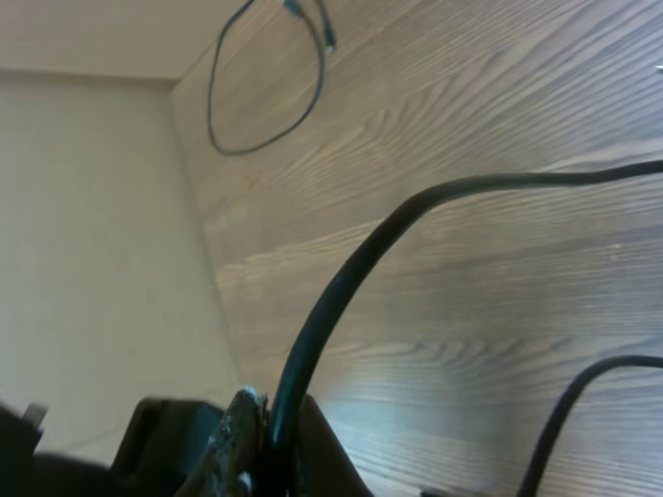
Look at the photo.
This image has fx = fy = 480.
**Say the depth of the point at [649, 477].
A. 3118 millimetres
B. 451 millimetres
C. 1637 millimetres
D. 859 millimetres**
B. 451 millimetres

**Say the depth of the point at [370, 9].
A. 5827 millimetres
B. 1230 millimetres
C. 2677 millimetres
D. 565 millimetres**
D. 565 millimetres

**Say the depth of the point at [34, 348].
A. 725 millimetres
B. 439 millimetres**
A. 725 millimetres

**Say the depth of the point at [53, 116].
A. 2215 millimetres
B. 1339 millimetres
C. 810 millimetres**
C. 810 millimetres

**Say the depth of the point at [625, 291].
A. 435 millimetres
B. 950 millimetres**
A. 435 millimetres

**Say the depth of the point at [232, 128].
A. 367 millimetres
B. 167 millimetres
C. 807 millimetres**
C. 807 millimetres

